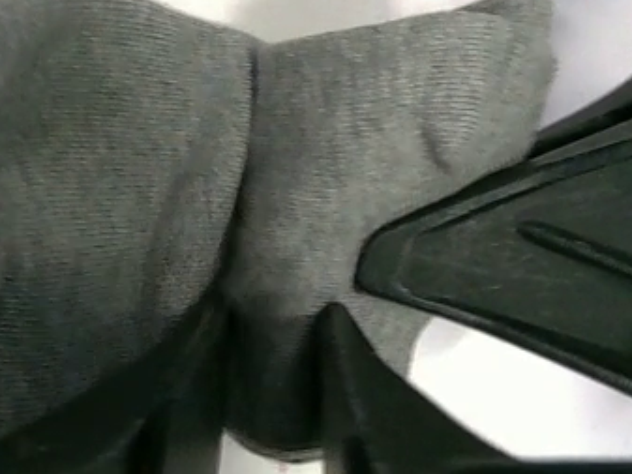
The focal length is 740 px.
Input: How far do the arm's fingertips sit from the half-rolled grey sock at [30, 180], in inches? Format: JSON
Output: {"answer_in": 2.2}
